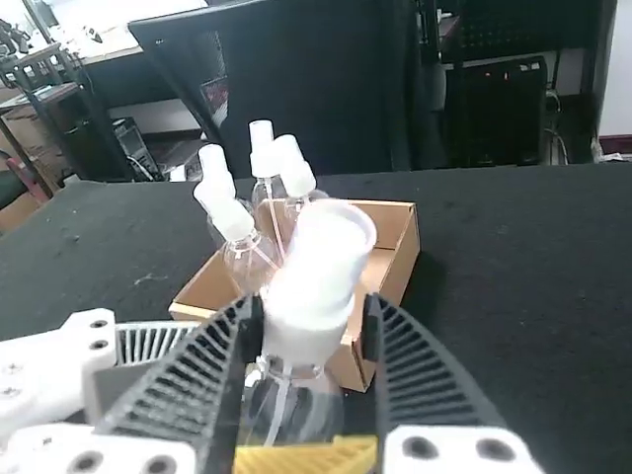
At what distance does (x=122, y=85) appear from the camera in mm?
1977

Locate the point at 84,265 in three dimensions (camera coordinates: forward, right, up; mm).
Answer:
(527, -264, -38)

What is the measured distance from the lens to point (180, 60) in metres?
0.759

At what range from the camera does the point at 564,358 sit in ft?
0.956

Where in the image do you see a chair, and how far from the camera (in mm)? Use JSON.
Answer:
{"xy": [295, 89], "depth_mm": 739}

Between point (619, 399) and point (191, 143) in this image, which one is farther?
point (191, 143)

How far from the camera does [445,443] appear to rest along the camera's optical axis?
0.080 metres

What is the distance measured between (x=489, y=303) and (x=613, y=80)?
53.91 inches

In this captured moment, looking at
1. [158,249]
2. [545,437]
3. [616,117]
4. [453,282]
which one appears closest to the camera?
[545,437]

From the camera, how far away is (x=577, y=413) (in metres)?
0.264

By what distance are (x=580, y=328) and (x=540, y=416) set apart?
2.85 inches

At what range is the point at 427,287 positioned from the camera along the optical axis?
365 mm

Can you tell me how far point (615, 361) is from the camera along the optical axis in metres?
0.281

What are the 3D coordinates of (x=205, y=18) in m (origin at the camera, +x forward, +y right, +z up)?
(0.692, -0.159, 0.331)

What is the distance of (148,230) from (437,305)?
1.196 feet

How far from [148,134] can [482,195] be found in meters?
2.101

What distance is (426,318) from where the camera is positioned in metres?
0.343

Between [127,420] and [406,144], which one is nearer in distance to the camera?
[127,420]
